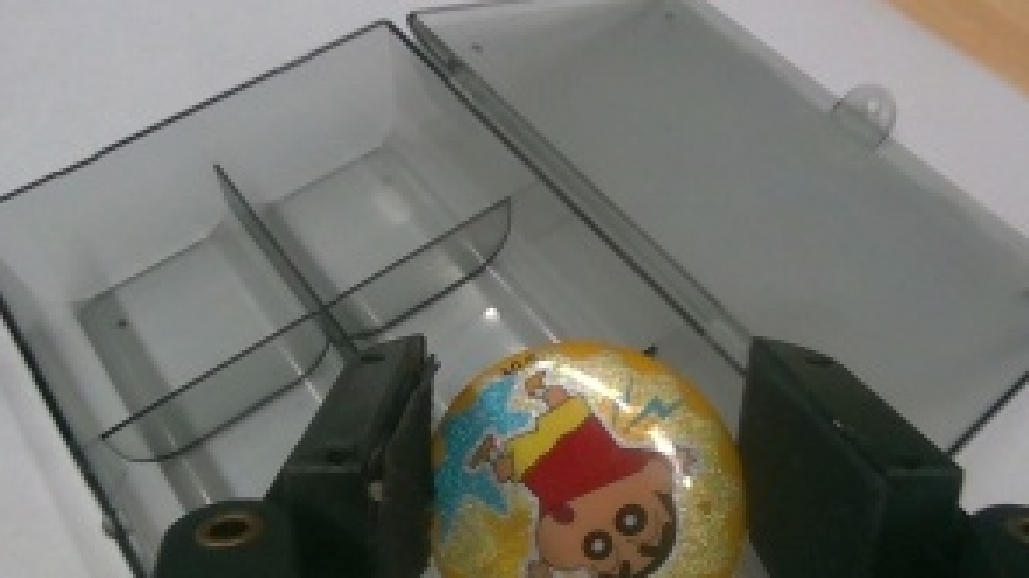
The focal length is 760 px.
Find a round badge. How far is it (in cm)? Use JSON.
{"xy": [589, 530], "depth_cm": 8.5}
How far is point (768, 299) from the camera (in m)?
0.225
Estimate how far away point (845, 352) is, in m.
0.217
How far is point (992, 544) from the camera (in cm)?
6.5
